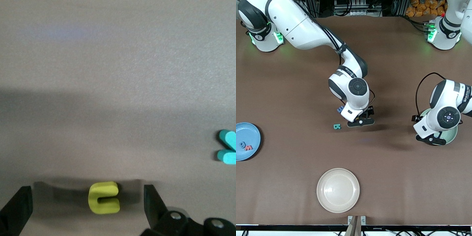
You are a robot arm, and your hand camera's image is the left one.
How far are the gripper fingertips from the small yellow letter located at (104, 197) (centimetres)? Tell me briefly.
1.7 cm from the fingertips.
